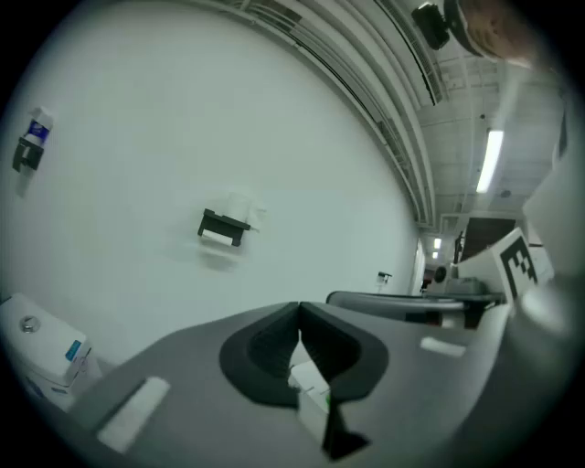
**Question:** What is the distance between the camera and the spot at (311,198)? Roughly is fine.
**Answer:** Approximately 77 centimeters

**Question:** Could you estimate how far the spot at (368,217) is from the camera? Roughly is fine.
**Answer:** Approximately 118 centimeters

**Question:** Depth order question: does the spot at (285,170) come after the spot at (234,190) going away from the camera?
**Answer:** Yes

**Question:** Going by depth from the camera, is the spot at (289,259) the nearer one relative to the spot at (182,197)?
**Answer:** No

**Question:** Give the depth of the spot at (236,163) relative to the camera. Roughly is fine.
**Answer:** Approximately 52 centimeters

